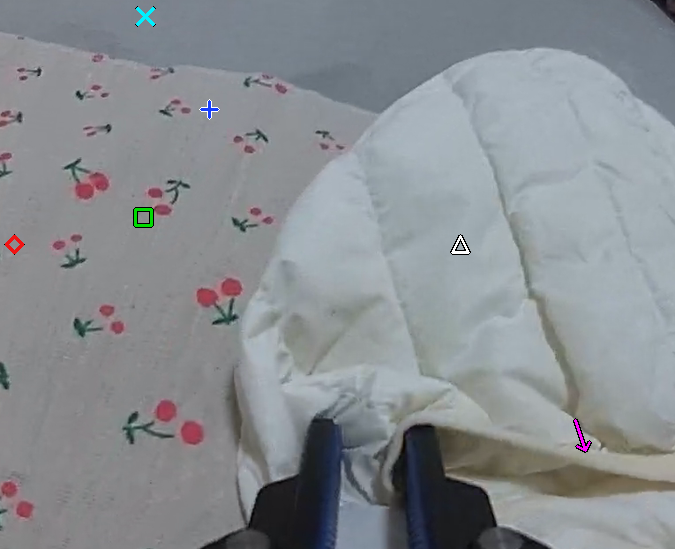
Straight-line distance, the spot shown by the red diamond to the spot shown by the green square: 4.0 centimeters.
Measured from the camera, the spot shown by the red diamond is 13.7 centimeters away.
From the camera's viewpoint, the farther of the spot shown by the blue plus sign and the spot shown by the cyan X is the spot shown by the cyan X.
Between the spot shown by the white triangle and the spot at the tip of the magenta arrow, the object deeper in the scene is the spot shown by the white triangle.
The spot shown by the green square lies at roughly 15.5 centimeters from the camera.
